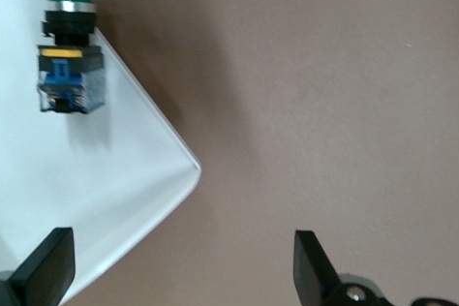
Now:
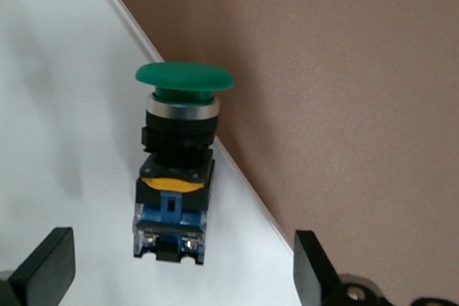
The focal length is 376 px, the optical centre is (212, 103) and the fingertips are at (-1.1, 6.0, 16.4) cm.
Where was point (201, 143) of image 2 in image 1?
[81, 29]
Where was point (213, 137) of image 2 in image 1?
[93, 28]
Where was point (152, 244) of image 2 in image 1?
[53, 103]
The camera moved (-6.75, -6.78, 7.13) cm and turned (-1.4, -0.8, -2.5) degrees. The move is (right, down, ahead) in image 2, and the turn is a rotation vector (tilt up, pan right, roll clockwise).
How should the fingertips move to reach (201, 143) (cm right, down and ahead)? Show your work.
Match in image 1: (81, 29)
Lens distortion: small
Without the rotation = (81, 29) rotated by (1.4, 0.8, 2.5) degrees = (90, 14)
Parallax in y = 14 - 143 = -129 px
Pixels from centre = 14 - 103 = -89 px
Depth = (focal length * move down - pixels from centre * move ahead) / parallax = (376 * (-6.78) - (-89) * 7.13) / (-129) = (-2549.28 - (-634.57)) / (-129) = -1914.71 / (-129) = 14.8 cm
Right of the camera = (x - centre x) * depth / focal length = (201 - 212) * 14.8 / 376 = -0.4 cm
Down from the camera = (y - centre y) * depth / focal length = (143 - 103) * 14.8 / 376 = 1.6 cm
From the fingertips = (right, down, depth) - fingertips = (-0.4, 1.6, 14.8) - (-1.1, 6.0, 16.4) = (0.7, -4.4, -1.6) cm
If I closed now, would that point be between the fingertips? no
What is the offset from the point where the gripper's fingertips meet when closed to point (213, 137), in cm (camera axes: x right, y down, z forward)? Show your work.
Match in image 1: (93, 28)
Lens distortion: small
Without the rotation = (93, 28) rotated by (1.4, 0.8, 2.5) degrees = (102, 14)
Parallax in y = 14 - 137 = -123 px
Pixels from centre = 14 - 103 = -89 px
Depth = (focal length * move down - pixels from centre * move ahead) / parallax = (376 * (-6.78) - (-89) * 7.13) / (-123) = (-2549.28 - (-634.57)) / (-123) = -1914.71 / (-123) = 15.6 cm
Right of the camera = (x - centre x) * depth / focal length = (213 - 212) * 15.6 / 376 = 0.0 cm
Down from the camera = (y - centre y) * depth / focal length = (137 - 103) * 15.6 / 376 = 1.4 cm
From the fingertips = (right, down, depth) - fingertips = (0.0, 1.4, 15.6) - (-1.1, 6.0, 16.4) = (1.1, -4.6, -0.8) cm
If I closed now, would that point be between the fingertips? no
